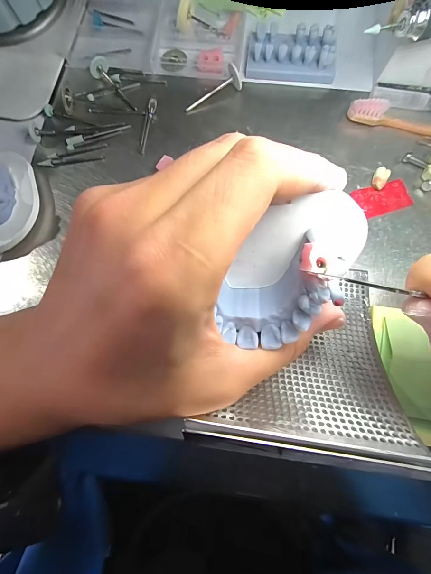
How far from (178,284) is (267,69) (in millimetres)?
232

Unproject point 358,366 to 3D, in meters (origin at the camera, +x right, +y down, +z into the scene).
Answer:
(0.077, 0.043, 0.146)

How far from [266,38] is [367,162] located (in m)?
0.13

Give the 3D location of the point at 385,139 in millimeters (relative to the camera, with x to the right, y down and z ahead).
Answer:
(127, -111, 203)

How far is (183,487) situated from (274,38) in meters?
0.40

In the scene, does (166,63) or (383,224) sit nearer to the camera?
(383,224)

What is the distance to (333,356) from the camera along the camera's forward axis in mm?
150

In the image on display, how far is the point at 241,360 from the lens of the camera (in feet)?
0.36

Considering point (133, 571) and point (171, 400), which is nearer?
point (171, 400)

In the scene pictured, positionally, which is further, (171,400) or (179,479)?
(179,479)

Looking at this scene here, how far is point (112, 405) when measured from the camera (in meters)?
0.10

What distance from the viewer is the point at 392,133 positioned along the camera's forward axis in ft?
0.67

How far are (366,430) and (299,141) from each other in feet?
0.64

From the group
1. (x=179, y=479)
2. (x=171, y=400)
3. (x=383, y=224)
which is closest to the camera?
(x=171, y=400)

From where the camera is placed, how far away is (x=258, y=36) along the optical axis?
0.21 meters

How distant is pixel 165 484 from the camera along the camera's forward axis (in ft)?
0.85

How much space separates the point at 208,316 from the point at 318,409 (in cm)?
7.6

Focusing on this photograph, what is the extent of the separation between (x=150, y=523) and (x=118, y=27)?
433 mm

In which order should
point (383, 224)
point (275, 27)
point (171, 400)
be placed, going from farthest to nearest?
point (275, 27) > point (383, 224) > point (171, 400)

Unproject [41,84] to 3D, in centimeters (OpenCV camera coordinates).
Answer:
(-14.0, -16.3, 21.9)

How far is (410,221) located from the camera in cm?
18.9

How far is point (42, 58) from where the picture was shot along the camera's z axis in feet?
0.73

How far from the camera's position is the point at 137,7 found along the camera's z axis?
23.8 cm
